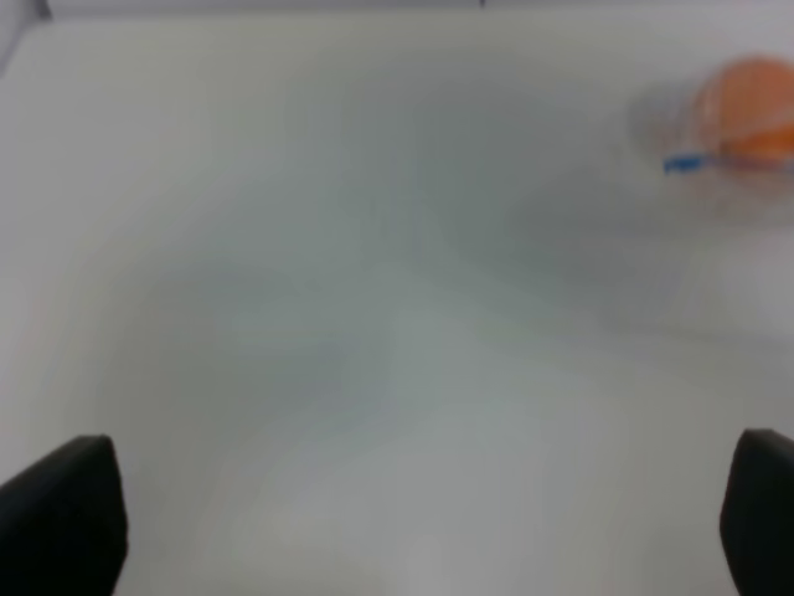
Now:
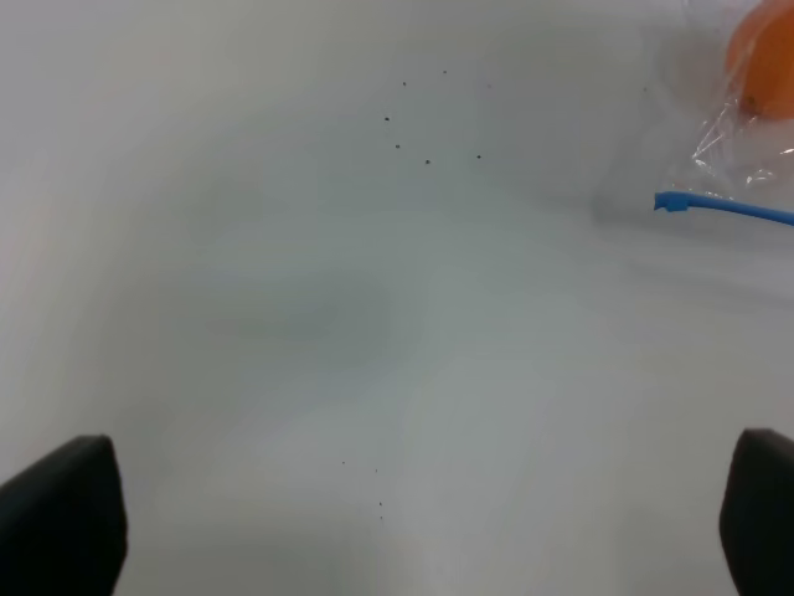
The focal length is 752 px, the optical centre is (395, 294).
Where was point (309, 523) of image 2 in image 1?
out of view
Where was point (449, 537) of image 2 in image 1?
out of view
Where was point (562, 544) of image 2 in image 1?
out of view
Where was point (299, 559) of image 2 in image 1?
out of view
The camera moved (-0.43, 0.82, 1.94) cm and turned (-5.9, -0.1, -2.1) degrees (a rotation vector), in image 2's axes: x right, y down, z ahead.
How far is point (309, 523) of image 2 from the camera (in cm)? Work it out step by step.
Same point in image 1: out of view, so can't triangulate
Depth by eye ≈ 36.9 cm
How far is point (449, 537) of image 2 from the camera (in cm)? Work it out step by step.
Same point in image 1: out of view, so can't triangulate
Depth by eye ≈ 36.6 cm
